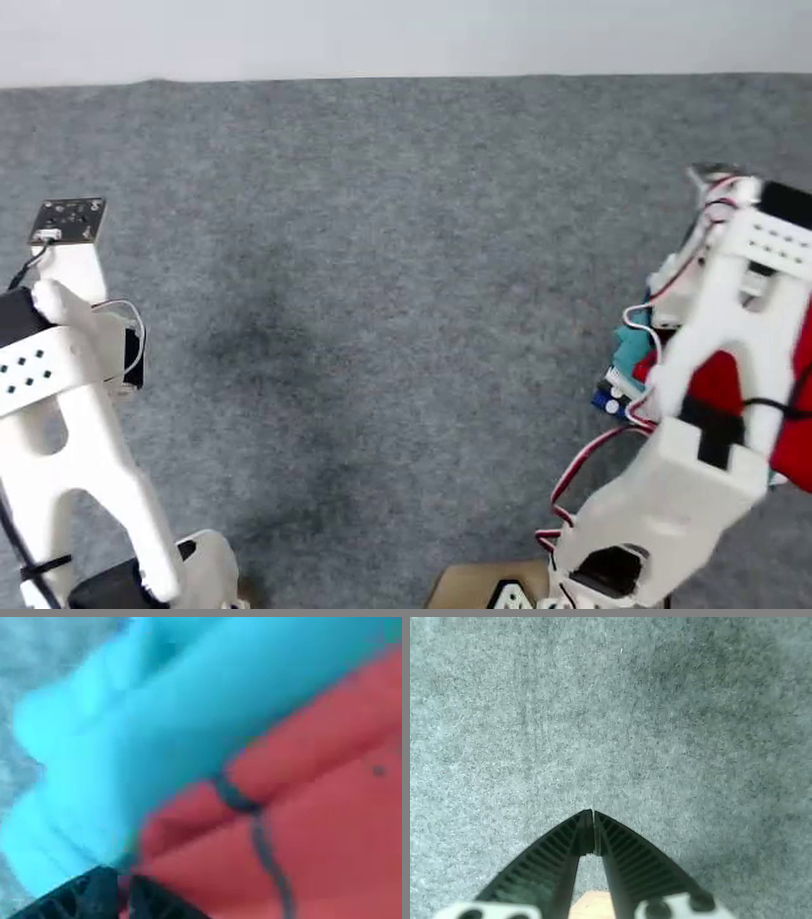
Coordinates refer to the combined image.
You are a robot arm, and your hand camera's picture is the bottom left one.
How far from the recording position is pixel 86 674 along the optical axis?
5.09 inches

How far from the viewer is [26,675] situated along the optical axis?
0.587ft

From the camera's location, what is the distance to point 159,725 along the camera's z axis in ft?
0.374

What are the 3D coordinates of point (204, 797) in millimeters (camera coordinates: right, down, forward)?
(1, 5, 116)

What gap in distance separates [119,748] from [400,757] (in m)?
0.048

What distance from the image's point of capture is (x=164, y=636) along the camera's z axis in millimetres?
120

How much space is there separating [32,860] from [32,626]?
0.068 m

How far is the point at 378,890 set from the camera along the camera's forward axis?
0.114 metres

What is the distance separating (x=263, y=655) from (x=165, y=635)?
0.022 meters

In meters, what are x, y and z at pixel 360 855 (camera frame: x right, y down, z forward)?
(0.027, 0.015, 0.111)

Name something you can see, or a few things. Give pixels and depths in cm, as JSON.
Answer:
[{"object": "red shirt", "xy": [385, 799], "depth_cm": 10.6}, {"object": "teal shirt", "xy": [296, 623], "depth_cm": 10.3}]

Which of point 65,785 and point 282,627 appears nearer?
point 282,627

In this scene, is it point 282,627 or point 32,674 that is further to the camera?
point 32,674

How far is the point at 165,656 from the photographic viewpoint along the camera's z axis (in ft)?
0.393

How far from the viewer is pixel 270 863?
4.53 inches

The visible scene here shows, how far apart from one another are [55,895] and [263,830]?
1.53 inches

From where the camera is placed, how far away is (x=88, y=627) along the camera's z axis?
173mm

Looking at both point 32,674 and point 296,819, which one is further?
point 32,674
